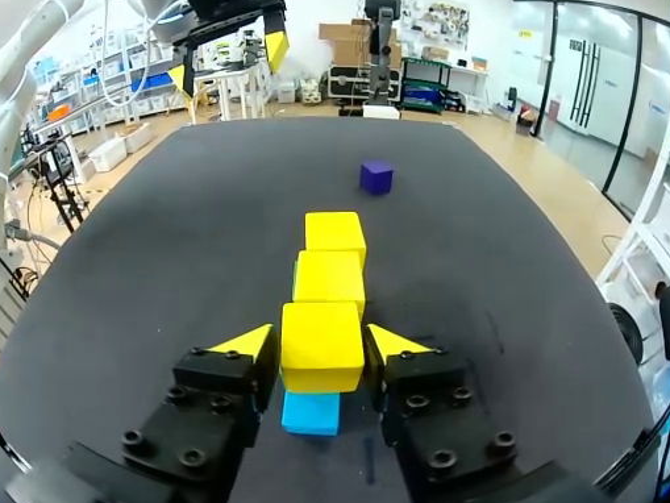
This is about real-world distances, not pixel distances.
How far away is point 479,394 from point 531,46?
5072mm

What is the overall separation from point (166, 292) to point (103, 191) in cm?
244.8

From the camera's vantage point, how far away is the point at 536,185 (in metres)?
2.020

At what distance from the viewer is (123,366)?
0.513 feet

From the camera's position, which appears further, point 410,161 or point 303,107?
point 303,107

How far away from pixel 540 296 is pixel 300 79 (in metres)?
3.977

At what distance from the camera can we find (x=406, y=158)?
0.422 metres

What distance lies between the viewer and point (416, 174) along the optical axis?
38.3 cm

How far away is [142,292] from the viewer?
211mm

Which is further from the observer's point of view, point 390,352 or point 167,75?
point 167,75

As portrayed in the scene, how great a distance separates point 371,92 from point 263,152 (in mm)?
2171

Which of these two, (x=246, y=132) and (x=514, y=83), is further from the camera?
(x=514, y=83)

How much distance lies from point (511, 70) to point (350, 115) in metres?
3.329

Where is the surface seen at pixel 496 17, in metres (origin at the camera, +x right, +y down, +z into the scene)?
(2.690, -3.691, 2.693)

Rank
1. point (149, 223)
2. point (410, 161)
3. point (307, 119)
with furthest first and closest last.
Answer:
point (307, 119)
point (410, 161)
point (149, 223)

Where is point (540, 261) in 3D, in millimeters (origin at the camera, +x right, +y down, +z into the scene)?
(233, 17, 254)

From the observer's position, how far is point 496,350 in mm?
183

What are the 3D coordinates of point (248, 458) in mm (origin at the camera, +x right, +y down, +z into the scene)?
(-51, 127, 127)

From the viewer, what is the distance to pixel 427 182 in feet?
1.204

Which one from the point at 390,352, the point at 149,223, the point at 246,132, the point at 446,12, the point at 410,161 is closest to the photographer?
the point at 390,352

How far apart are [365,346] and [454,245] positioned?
209mm

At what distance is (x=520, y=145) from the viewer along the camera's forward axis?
109.61 inches

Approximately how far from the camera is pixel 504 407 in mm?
148
